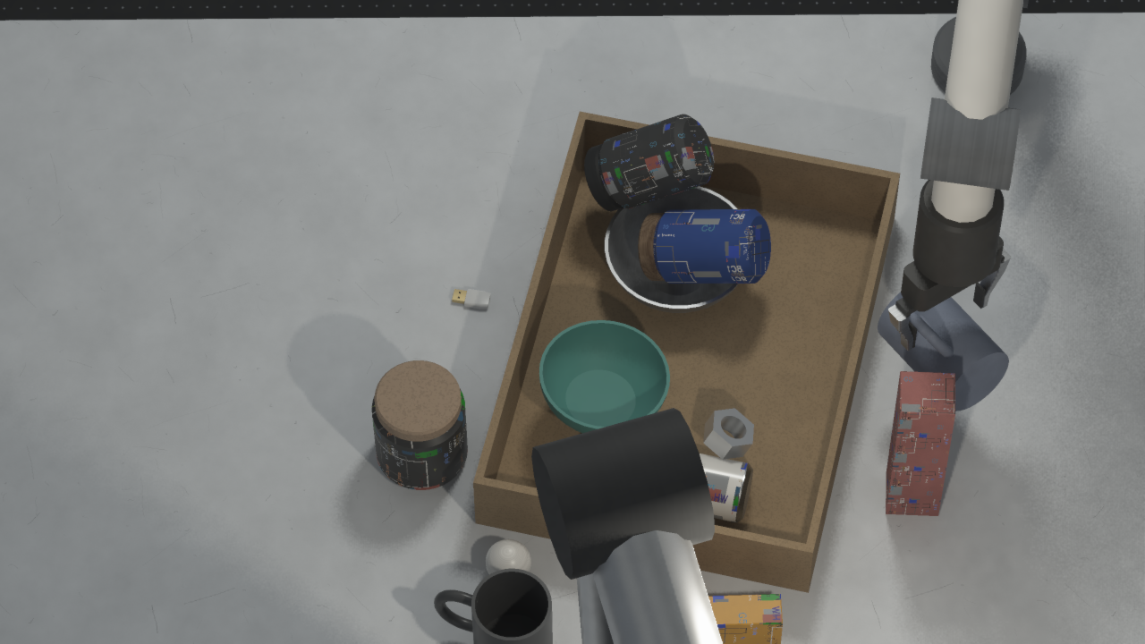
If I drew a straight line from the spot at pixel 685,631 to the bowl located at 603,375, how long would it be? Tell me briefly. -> 2.4 feet
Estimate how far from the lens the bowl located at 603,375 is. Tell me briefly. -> Close to 10.9 feet.
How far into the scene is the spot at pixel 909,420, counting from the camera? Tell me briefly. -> Approximately 10.3 feet.
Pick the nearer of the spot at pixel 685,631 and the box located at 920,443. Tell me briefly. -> The spot at pixel 685,631 is closest.
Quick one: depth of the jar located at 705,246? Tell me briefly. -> Approximately 10.9 feet.
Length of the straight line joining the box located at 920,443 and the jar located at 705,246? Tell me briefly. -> Straight line: 0.9 feet.
